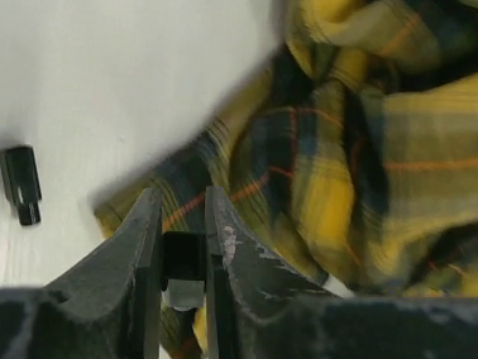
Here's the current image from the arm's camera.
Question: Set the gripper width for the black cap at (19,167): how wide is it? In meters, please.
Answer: Around 0.013 meters

